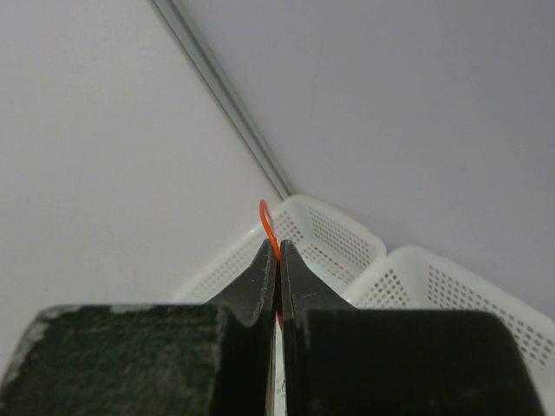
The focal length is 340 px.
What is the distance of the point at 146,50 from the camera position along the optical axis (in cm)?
48.0

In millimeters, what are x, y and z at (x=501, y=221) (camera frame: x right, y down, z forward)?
(219, 11, 334)

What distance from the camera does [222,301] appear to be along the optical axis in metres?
0.08

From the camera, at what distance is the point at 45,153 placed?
0.44 meters

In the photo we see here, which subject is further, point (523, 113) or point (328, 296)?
point (523, 113)

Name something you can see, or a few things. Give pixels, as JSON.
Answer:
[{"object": "thin red wire", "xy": [265, 217]}]

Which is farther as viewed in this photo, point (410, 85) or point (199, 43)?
point (199, 43)

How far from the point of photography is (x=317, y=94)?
15.68 inches

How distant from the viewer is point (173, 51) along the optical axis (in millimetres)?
503

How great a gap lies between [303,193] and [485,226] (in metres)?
0.37

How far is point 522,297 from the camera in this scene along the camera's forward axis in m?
0.40

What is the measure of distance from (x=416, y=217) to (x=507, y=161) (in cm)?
17.1

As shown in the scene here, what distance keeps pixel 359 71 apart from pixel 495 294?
0.31 m

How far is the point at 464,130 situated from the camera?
0.29m

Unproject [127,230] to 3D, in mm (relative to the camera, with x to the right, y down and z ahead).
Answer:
(-246, 32, 542)

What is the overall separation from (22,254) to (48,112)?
0.647 feet

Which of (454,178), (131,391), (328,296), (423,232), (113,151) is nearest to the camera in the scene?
(131,391)

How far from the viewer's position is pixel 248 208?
684 mm
